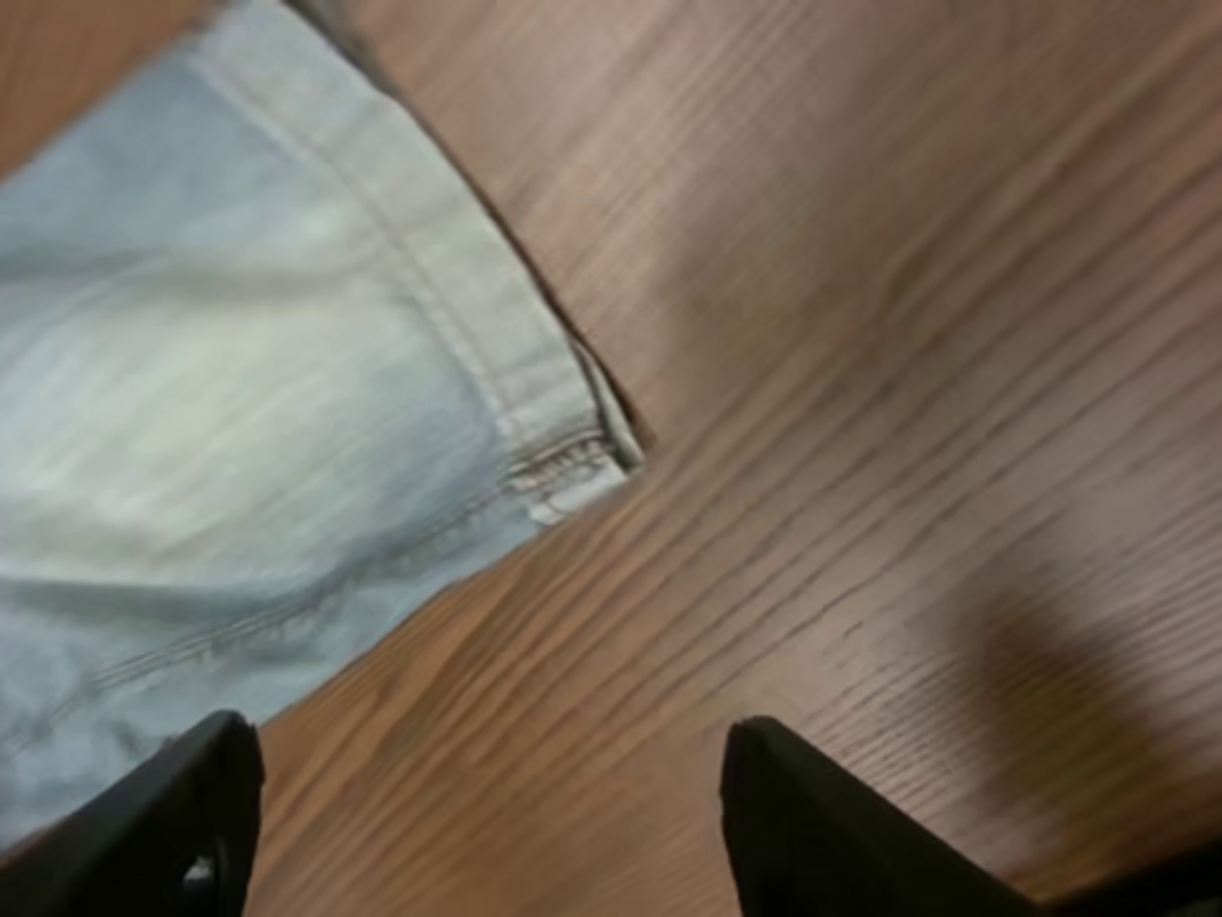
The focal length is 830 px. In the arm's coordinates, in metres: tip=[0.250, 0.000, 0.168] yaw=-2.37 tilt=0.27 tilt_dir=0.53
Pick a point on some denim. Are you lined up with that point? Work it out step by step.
Denim: at (108, 449)
Spot straight below the gripper: (641, 373)
Offset right in the picture ≈ -0.203 m
Offset up in the picture ≈ -0.048 m
Picture right, in the arm's axes = (cos(yaw), sin(yaw)) = (cos(-2.37), sin(-2.37)) = (-0.717, -0.697)
Picture up, in the arm's axes = (-sin(yaw), cos(yaw)) = (0.697, -0.717)
Move = offset right × picture right + offset up × picture up = -0.203 × (-0.717, -0.697) + (-0.048) × (0.697, -0.717) = (0.112, 0.176) m
Target = tip + move = (0.250, 0.000) + (0.112, 0.176) = (0.362, 0.176) m
Length of the move = √(0.112² + 0.176²) = 0.209 m
Lined up (within 0.02 m)? 0.209 ≥ 0.02, so no
